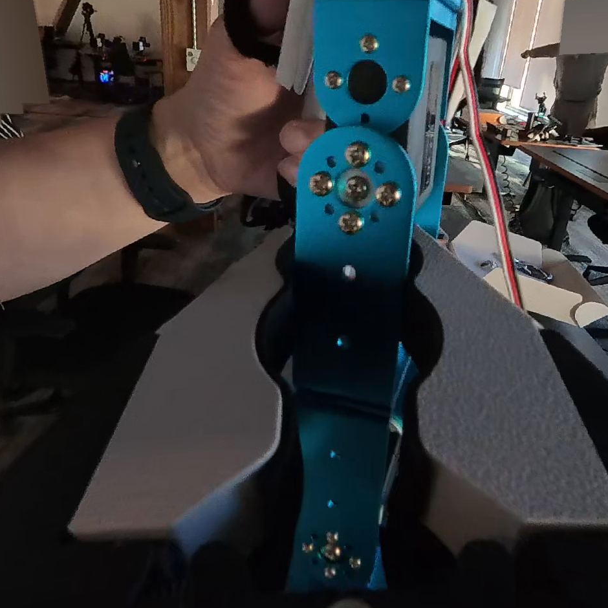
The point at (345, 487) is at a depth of 13 centimetres.
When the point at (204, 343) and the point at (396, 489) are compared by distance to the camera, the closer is the point at (204, 343).
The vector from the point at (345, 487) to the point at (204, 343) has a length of 6 centimetres.
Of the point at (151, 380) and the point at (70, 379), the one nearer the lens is the point at (151, 380).
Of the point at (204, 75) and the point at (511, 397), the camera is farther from the point at (204, 75).
